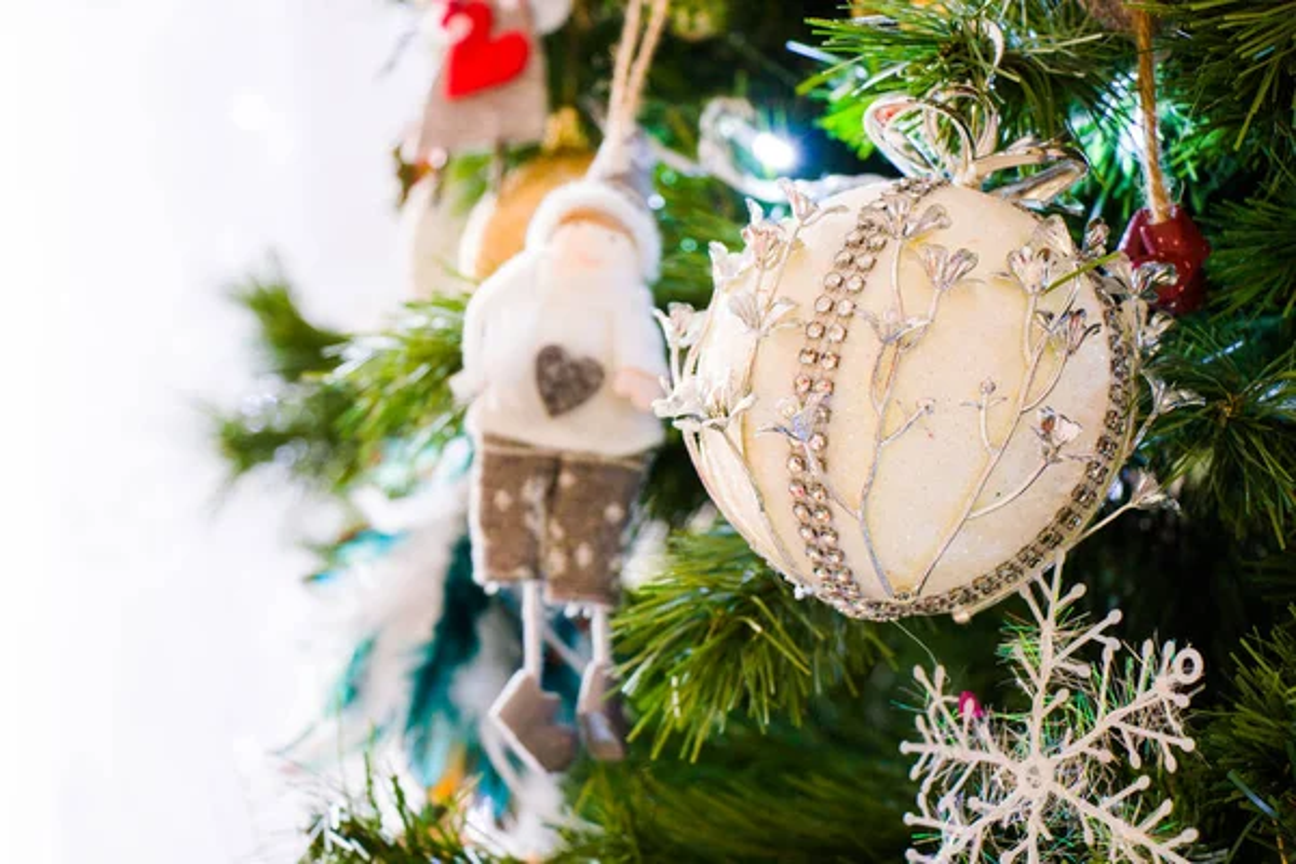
The picture puts the fabric covered ornament at x=910, y=374 at a depth of 0.350 metres.
Depth-wise, the doll figurine at x=567, y=433 exceeds the hanging cord at x=1150, y=122 by 0.083 metres.
From the camera's viewpoint, the closer of the doll's white knit hat at x=608, y=199 and the small red ornament at x=1171, y=251 is the small red ornament.
Pixel x=761, y=20 is at a depth of 0.548 metres.
Of the pair pixel x=601, y=374 and pixel x=759, y=495, the one farther out is pixel x=601, y=374.
In this image, the depth of pixel x=759, y=407 is roughly 0.360 metres.
